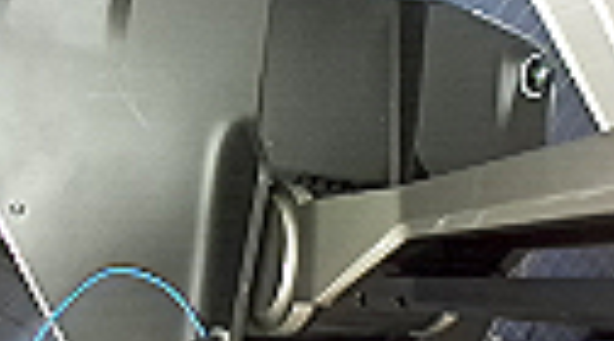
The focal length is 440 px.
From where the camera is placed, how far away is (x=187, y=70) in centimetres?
38.1

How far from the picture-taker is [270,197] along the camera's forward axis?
14.34 inches

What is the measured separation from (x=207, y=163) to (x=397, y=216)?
18.4 cm

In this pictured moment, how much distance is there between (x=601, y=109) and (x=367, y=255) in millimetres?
1101

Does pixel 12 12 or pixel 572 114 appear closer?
pixel 12 12

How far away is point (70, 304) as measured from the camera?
0.325 metres

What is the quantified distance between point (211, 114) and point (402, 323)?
9.76 inches

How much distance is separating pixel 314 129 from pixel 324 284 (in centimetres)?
21.3

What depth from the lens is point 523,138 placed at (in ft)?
1.943

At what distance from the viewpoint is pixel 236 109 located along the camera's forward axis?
0.398 meters

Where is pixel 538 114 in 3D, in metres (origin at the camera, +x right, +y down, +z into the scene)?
(0.306, -0.074, 0.605)

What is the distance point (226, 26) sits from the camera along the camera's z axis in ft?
1.313

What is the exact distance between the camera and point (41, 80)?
12.85 inches

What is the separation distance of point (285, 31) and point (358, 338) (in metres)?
0.342

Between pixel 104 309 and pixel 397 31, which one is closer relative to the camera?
pixel 104 309

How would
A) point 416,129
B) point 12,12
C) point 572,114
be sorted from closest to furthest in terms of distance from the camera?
point 12,12 → point 416,129 → point 572,114

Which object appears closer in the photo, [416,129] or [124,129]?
[124,129]

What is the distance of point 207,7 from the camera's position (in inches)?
15.47

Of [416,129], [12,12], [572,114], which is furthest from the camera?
[572,114]

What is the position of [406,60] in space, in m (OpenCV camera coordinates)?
(0.117, -0.130, 0.532)

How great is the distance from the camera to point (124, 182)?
0.350 meters

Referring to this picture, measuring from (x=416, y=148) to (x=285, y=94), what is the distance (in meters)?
0.163

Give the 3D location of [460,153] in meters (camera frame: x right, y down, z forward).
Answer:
(0.183, -0.020, 0.538)
